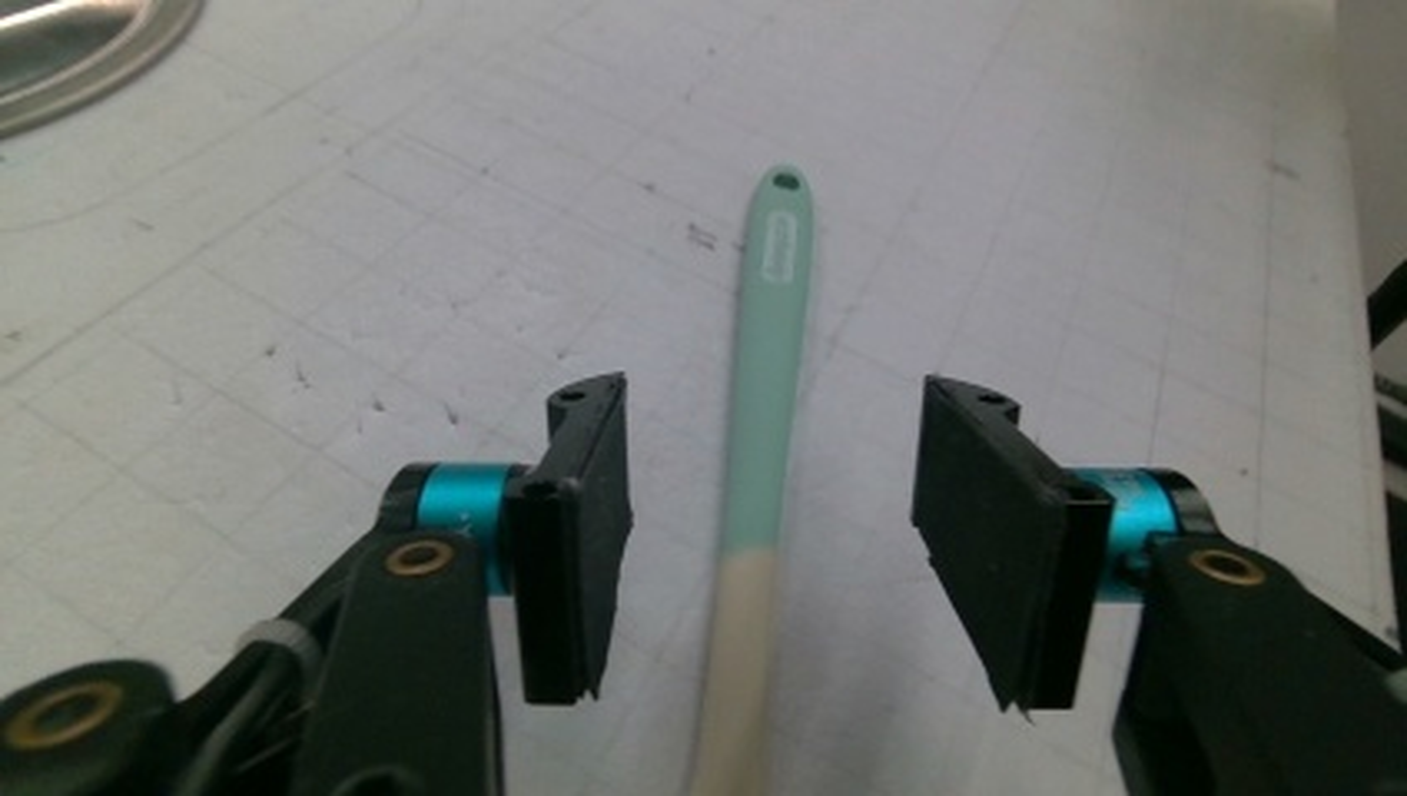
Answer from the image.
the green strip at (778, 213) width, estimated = 1.3 cm
